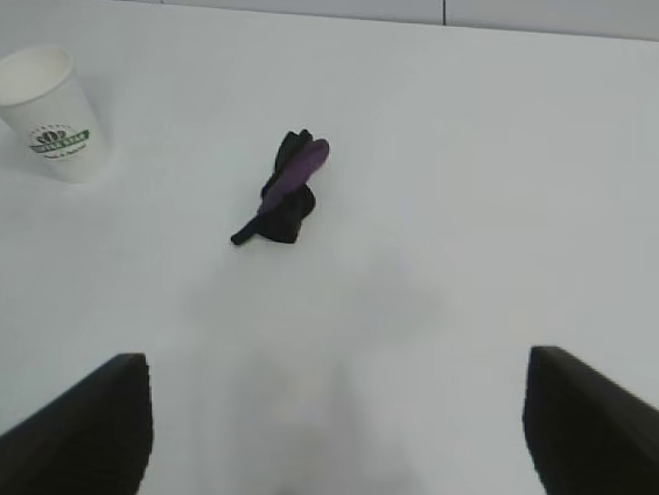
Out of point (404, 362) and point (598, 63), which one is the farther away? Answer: point (598, 63)
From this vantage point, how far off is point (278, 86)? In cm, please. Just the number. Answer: 65.7
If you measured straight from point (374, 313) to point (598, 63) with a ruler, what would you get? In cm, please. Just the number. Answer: 37.6
